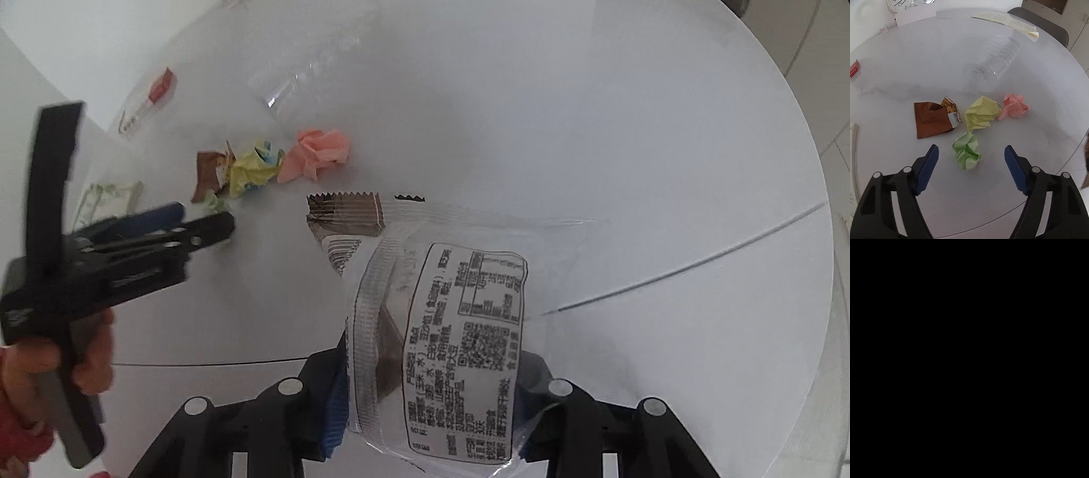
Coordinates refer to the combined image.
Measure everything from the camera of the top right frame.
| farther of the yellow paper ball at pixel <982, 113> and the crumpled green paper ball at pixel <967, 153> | the yellow paper ball |
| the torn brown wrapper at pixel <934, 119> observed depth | 0.15 metres |
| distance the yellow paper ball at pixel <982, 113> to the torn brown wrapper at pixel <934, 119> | 0.06 metres |
